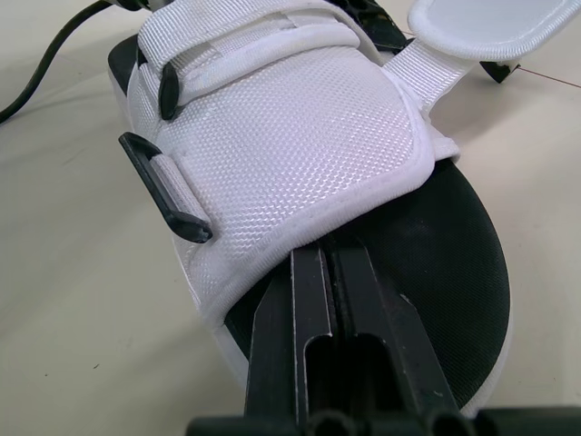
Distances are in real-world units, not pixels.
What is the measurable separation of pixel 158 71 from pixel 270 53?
0.03 m

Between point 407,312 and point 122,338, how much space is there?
9.2 centimetres

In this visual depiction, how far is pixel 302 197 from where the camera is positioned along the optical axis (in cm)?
8.3

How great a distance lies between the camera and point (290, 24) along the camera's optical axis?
0.345 ft

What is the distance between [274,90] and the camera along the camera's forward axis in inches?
3.82

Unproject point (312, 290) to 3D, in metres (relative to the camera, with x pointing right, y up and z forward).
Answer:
(0.004, -0.013, 0.067)

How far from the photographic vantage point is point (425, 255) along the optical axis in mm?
98

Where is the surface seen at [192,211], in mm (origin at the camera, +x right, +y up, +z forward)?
(-23, 2, 83)

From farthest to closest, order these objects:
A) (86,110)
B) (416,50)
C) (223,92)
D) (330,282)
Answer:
(86,110)
(416,50)
(223,92)
(330,282)

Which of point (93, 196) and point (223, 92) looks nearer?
point (223, 92)

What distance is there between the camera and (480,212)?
10.6 centimetres

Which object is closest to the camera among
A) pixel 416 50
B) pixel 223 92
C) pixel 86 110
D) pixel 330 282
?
pixel 330 282

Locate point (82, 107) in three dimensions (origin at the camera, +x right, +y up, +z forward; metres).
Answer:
(-0.117, 0.062, 0.197)

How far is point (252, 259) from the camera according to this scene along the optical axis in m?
0.08

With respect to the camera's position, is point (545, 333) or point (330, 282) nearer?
point (330, 282)

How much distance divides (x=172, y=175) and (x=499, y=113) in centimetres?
18.1

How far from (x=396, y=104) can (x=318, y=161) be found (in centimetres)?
3.1

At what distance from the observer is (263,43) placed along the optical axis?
0.10m

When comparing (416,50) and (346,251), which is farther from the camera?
(416,50)

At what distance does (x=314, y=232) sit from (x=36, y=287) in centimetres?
10.8

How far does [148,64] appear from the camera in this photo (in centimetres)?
10.5

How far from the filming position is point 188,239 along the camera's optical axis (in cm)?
8.4
